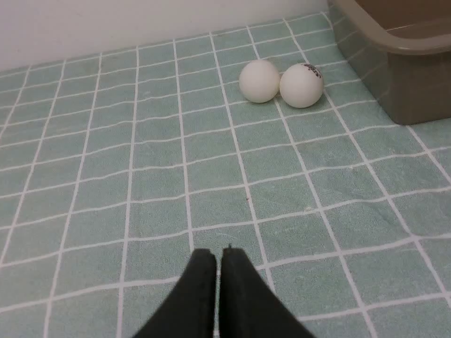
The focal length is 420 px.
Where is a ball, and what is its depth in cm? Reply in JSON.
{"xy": [301, 82], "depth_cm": 37.5}
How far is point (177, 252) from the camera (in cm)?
29.4
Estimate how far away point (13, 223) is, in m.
0.338
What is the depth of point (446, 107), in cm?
34.8
